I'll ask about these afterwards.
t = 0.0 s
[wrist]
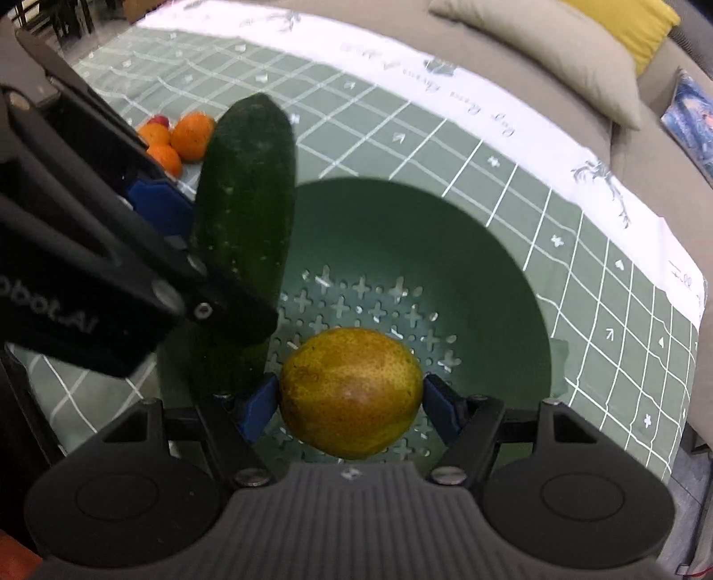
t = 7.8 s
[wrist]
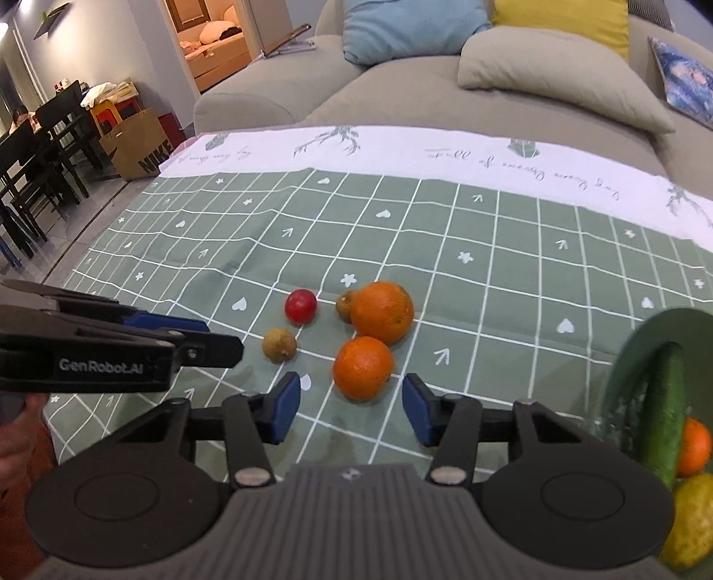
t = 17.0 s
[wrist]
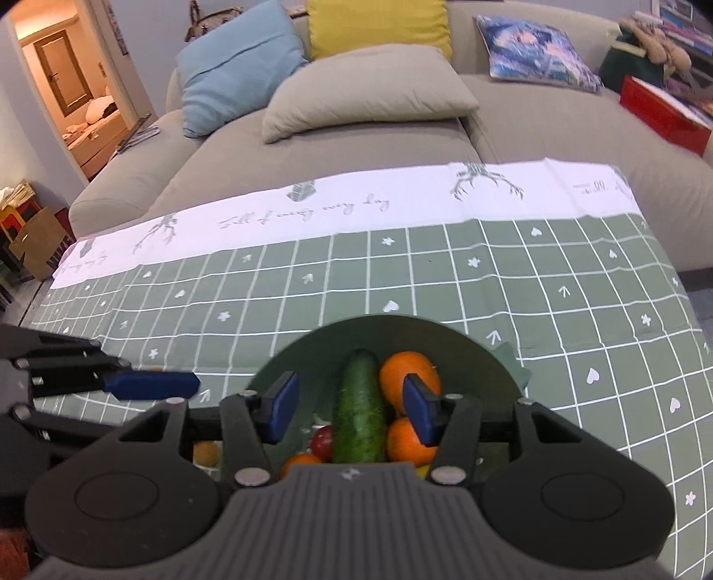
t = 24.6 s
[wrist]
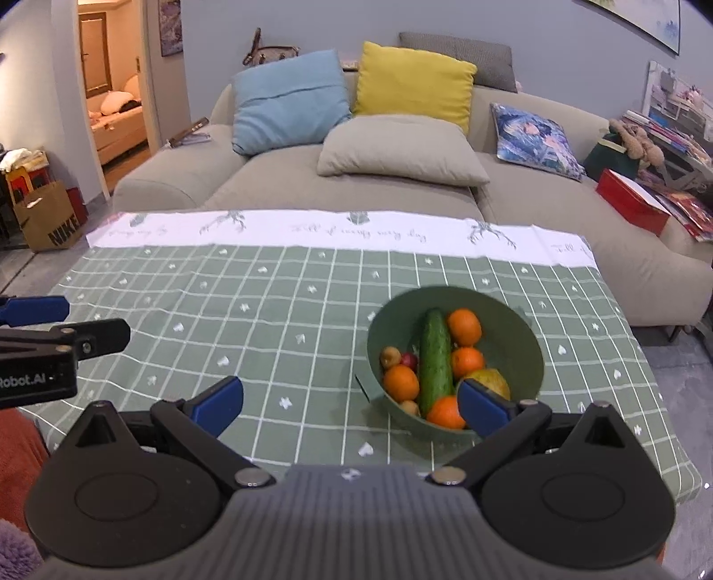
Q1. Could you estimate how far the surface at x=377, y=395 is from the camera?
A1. 286 millimetres.

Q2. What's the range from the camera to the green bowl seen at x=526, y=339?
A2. 344 millimetres.

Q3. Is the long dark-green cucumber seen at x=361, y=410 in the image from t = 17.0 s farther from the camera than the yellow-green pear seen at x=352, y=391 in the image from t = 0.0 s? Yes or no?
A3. Yes.

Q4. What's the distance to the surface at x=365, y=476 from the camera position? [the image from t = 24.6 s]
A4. 56 millimetres.

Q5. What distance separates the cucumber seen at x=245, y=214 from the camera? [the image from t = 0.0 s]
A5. 94 millimetres.

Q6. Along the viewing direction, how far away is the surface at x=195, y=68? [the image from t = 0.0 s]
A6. 329 millimetres.

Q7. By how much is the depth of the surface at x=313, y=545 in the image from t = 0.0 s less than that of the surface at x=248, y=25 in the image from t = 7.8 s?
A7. 1879 millimetres.

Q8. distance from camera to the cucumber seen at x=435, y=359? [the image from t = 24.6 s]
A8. 353 millimetres.

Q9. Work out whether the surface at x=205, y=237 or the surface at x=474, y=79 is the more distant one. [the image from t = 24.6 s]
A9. The surface at x=474, y=79.

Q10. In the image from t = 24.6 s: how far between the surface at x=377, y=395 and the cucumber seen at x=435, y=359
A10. 97 millimetres.

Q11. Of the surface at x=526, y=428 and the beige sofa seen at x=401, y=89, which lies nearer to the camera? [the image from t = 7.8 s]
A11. The surface at x=526, y=428.

